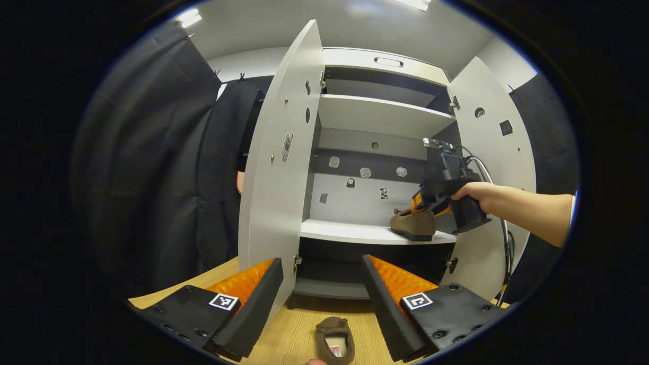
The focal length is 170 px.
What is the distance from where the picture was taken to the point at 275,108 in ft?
0.601

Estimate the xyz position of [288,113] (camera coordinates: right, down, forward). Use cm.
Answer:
(-5.4, -11.6, 22.9)

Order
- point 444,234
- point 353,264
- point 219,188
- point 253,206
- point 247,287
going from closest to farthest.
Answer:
point 247,287
point 253,206
point 444,234
point 353,264
point 219,188

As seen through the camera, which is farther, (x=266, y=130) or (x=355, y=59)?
(x=355, y=59)

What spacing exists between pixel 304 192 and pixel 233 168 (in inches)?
28.85

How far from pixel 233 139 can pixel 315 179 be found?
0.658 metres

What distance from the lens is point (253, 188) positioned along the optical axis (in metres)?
0.162

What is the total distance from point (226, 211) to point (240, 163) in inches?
13.64

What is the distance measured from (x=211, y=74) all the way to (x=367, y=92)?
1.077 m

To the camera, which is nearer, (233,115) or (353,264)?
(353,264)

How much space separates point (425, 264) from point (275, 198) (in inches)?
25.45

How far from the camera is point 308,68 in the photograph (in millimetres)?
282

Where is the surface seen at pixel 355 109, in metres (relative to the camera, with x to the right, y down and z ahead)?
(0.111, -0.293, 0.546)

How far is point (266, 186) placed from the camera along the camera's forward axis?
0.194 m

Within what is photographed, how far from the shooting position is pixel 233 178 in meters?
0.918

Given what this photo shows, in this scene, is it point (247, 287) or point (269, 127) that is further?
point (269, 127)

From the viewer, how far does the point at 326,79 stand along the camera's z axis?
0.579 m

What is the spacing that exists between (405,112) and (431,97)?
0.806 feet

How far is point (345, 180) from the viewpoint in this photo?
0.703 metres

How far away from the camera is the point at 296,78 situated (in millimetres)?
232

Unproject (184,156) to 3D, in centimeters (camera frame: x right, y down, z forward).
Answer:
(-76.3, -16.4, 68.0)

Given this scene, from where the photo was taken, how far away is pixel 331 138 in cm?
71.6

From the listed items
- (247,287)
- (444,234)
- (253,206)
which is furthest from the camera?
(444,234)
